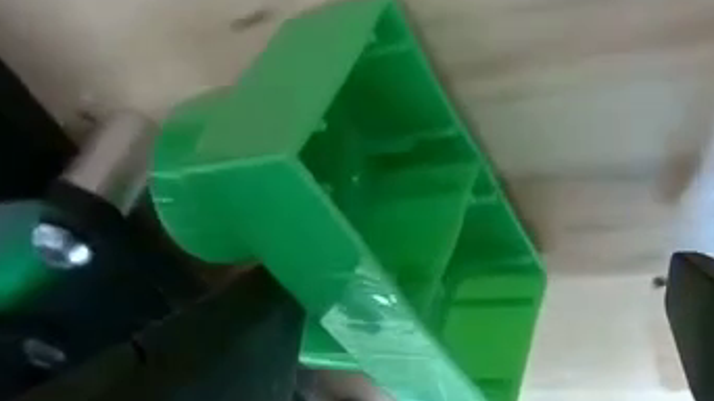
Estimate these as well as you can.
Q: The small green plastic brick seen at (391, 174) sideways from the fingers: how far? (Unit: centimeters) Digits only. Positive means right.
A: -1.7
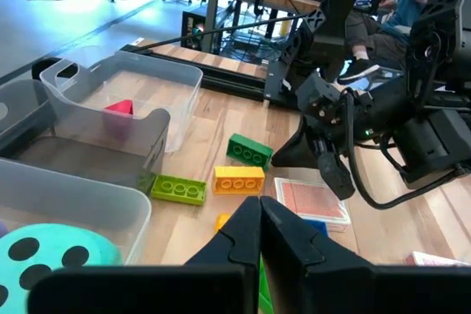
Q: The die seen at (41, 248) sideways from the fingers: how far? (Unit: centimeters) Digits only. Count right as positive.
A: -14.3
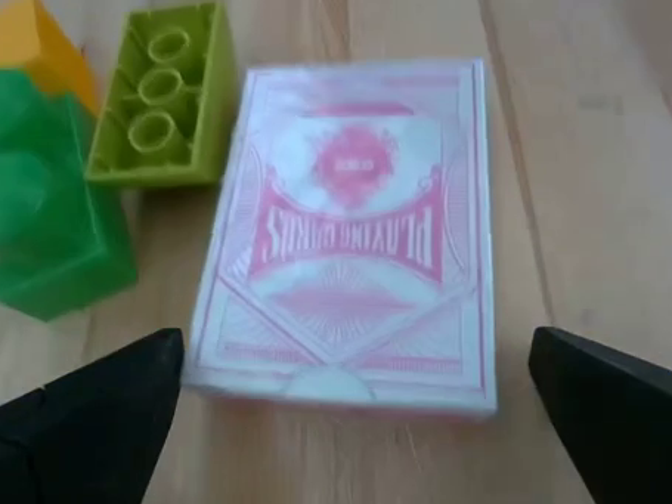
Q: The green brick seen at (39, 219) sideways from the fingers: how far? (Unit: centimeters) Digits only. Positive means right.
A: -7.6
